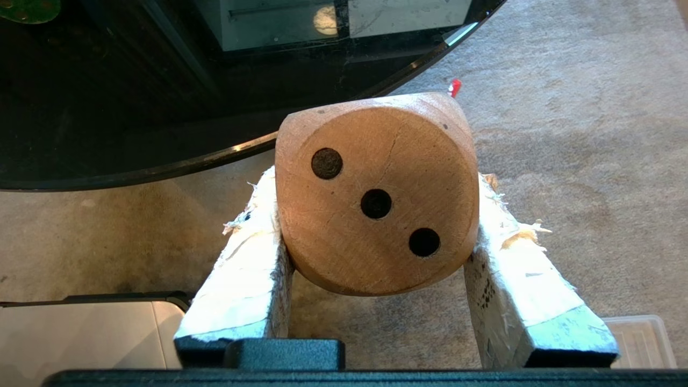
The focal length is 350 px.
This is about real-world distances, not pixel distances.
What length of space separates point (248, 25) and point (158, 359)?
356mm

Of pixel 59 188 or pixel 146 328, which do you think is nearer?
pixel 59 188

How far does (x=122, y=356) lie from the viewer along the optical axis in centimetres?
37.8

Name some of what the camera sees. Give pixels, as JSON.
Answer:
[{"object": "beige die", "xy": [375, 194]}, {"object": "black glass table", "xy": [161, 167]}]

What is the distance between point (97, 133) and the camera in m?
0.249

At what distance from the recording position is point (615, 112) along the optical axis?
691 millimetres

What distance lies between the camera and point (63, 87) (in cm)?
26.1

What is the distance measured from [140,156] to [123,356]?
26.6 centimetres

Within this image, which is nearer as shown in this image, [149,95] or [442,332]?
[149,95]

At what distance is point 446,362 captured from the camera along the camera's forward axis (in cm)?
59.3

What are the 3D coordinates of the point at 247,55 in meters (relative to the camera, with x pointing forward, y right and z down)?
(0.260, -0.072, -0.106)

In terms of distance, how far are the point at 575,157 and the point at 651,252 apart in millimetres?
214

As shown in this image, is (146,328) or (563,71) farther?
(563,71)

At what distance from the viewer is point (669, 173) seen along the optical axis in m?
0.654

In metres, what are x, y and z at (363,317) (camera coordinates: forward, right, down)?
(0.618, 0.035, 0.218)

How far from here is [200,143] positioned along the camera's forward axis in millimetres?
242

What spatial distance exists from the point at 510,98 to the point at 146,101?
68.6cm

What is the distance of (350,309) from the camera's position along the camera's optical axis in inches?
24.53
